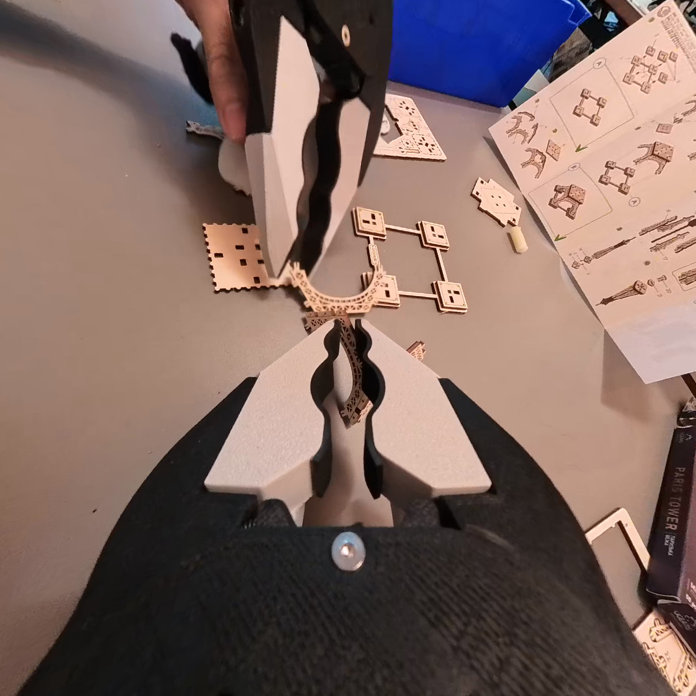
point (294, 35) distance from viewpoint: 120 millimeters
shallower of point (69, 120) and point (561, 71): point (69, 120)
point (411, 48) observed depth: 297 millimeters
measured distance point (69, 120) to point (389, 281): 214 millimeters
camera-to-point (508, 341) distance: 231 millimeters
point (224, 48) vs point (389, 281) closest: point (224, 48)
